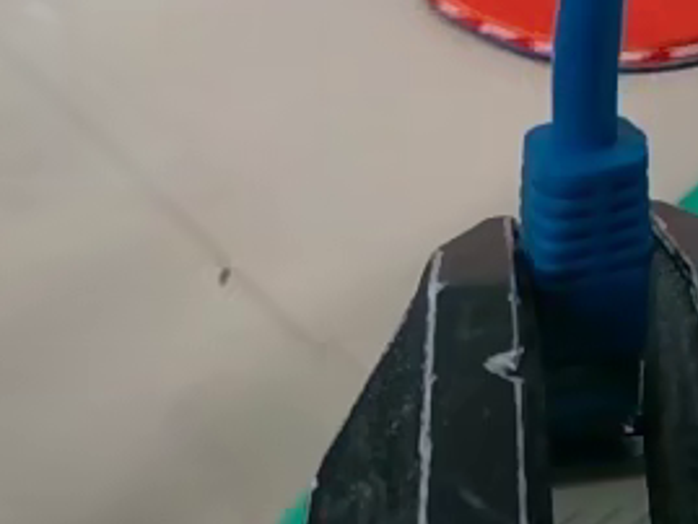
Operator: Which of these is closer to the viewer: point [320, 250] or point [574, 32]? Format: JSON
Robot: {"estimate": "point [574, 32]"}
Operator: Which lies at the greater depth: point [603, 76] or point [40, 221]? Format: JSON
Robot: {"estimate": "point [40, 221]"}
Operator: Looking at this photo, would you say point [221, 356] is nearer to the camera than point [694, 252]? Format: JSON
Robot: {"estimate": false}
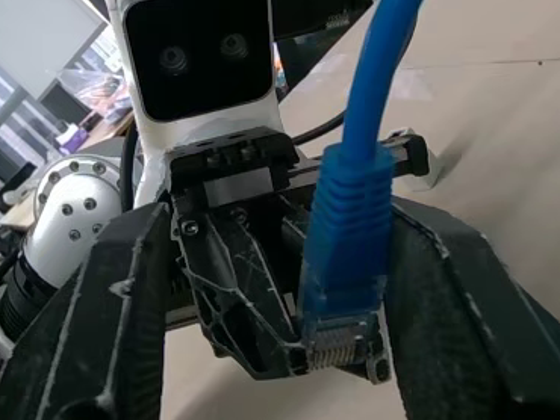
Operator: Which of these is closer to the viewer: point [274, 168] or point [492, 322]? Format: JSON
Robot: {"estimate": "point [492, 322]"}
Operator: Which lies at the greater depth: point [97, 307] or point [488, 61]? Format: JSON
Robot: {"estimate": "point [488, 61]"}
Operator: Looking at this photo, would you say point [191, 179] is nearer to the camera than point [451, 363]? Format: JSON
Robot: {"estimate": false}
